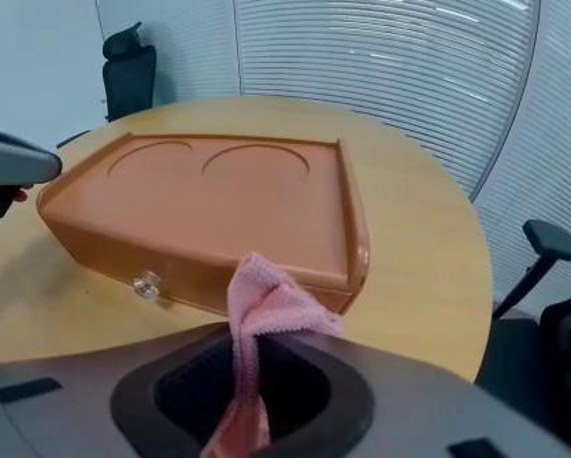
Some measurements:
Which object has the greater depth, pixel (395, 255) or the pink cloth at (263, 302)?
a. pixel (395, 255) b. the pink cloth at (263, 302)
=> a
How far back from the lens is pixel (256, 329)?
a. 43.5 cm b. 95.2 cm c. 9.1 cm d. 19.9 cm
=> c
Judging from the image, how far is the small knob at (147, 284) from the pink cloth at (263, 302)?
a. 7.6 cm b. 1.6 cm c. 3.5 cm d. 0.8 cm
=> a
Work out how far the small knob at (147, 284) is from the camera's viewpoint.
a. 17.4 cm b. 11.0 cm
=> b
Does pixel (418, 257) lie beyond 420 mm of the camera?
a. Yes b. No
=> b
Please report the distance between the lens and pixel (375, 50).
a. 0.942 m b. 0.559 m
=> b
